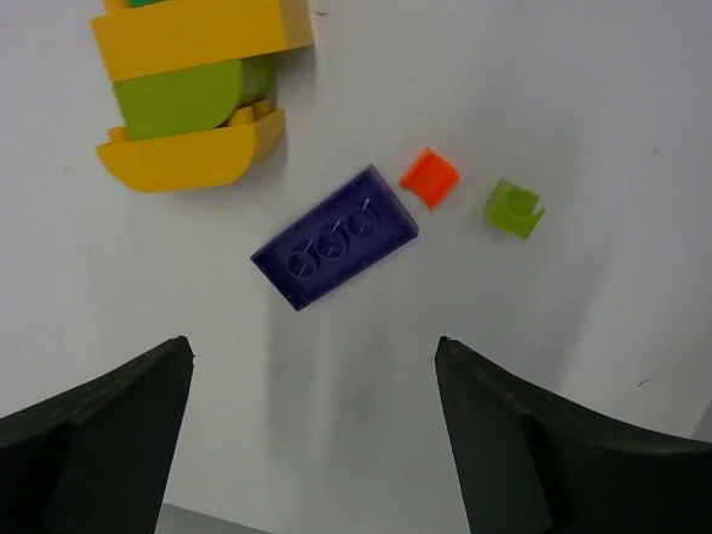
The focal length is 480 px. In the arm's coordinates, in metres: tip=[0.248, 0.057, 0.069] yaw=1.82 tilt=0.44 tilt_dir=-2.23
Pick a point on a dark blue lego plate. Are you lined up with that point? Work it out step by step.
Dark blue lego plate: at (360, 225)
Spot straight below the gripper: (357, 268)
Offset right in the picture ≈ 0.002 m
Offset up in the picture ≈ 0.018 m
Picture right, in the arm's axes = (cos(yaw), sin(yaw)) = (cos(1.82), sin(1.82)) = (-0.247, 0.969)
Picture up, in the arm's axes = (-sin(yaw), cos(yaw)) = (-0.969, -0.247)
Move = offset right × picture right + offset up × picture up = 0.002 × (-0.247, 0.969) + 0.018 × (-0.969, -0.247) = (-0.018, -0.003) m
Goal = tip + move = (0.248, 0.057) + (-0.018, -0.003) = (0.230, 0.054) m
Length of the move = √((-0.018)² + (-0.003)²) = 0.018 m
Lined up (within 0.02 m)? 0.018 < 0.02, so yes
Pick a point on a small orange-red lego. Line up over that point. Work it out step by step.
Small orange-red lego: at (431, 177)
Spot straight below the gripper: (357, 268)
Offset right in the picture ≈ 0.027 m
Offset up in the picture ≈ 0.038 m
Picture right, in the arm's axes = (cos(yaw), sin(yaw)) = (cos(1.82), sin(1.82)) = (-0.247, 0.969)
Picture up, in the arm's axes = (-sin(yaw), cos(yaw)) = (-0.969, -0.247)
Move = offset right × picture right + offset up × picture up = 0.027 × (-0.247, 0.969) + 0.038 × (-0.969, -0.247) = (-0.043, 0.017) m
Goal = tip + move = (0.248, 0.057) + (-0.043, 0.017) = (0.205, 0.074) m
Length of the move = √((-0.043)² + 0.017²) = 0.046 m
Already lined up (within 0.02 m)? 0.046 ≥ 0.02, so no
